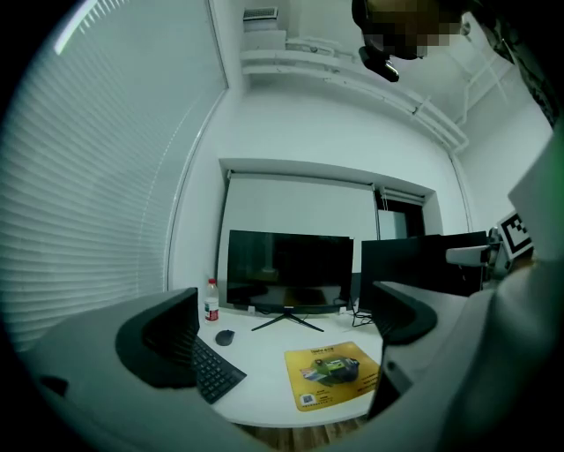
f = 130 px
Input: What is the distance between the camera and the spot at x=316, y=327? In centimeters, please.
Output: I'd estimate 53 centimeters.
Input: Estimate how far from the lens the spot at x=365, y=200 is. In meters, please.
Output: It's roughly 1.05 meters from the lens.
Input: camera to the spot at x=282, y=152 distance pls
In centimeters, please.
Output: Roughly 92 centimeters.
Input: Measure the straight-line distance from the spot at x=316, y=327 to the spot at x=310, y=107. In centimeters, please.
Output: I'd say 177 centimeters.
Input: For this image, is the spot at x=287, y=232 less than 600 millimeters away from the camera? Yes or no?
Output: No
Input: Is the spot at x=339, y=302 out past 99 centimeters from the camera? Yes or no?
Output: No
